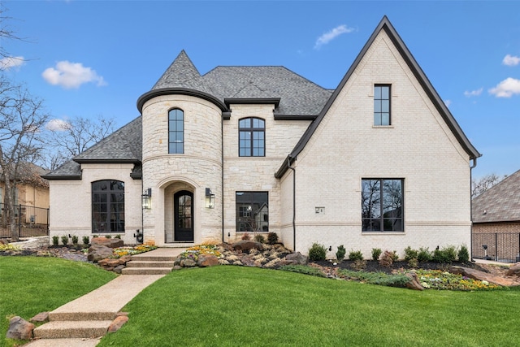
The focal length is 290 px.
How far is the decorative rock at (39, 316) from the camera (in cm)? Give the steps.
Edges: (30, 318), (47, 318)
Actual size ≈ 34.4 cm
Apparent size = 47 - 30 = 17 px
Depth = focal length × actual size / apparent size = 290 × 34.4 / 17 = 586.8 cm
